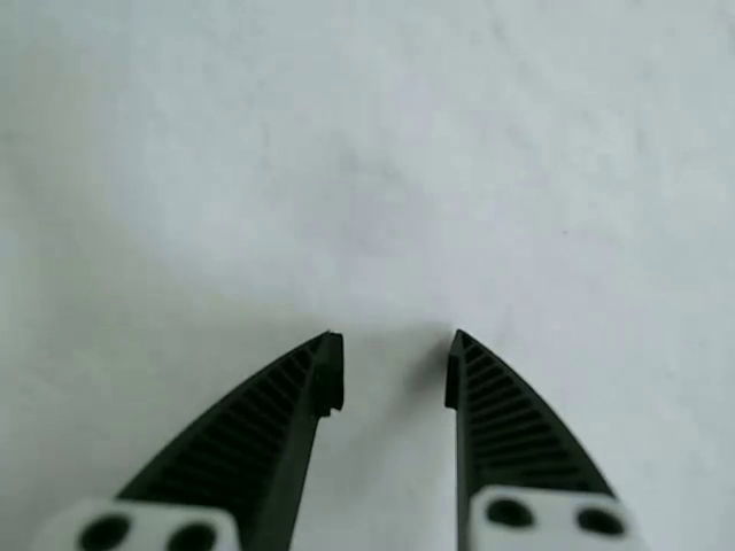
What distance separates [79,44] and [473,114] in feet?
0.347

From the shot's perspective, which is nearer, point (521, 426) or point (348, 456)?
point (521, 426)

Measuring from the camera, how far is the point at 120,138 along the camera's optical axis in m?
0.138

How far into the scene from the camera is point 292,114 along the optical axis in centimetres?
14.1

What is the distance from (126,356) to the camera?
0.144m

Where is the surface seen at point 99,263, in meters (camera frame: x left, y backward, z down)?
(0.069, -0.142, -0.001)

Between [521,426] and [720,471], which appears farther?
[720,471]

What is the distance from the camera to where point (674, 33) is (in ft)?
0.481

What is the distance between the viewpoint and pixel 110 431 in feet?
0.477

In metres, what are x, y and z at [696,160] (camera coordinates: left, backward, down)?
(-0.097, -0.149, -0.031)

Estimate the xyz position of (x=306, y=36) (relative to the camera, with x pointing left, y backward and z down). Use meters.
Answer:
(0.013, -0.140, -0.062)

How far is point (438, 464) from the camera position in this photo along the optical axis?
0.151 m

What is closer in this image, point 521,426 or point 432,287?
point 521,426

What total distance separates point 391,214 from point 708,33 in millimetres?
104

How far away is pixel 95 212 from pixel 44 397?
0.053 meters

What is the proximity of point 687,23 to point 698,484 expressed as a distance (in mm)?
134

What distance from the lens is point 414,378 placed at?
0.149 m

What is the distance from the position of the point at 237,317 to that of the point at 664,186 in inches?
4.94

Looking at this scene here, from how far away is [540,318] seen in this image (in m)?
0.149

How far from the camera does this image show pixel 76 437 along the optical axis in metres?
0.145

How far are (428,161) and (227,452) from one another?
0.091 m
